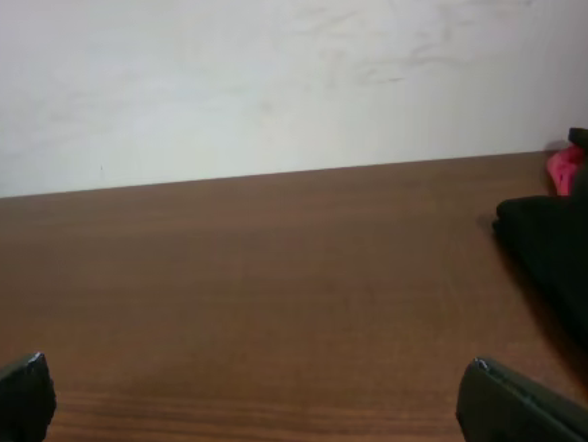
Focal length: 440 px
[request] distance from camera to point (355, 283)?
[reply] approximately 15.7 in
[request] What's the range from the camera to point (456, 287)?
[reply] approximately 15.0 in
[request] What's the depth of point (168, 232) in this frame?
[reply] approximately 20.3 in
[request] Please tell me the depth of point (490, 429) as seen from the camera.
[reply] approximately 3.5 in
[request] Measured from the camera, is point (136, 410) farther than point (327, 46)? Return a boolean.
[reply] false
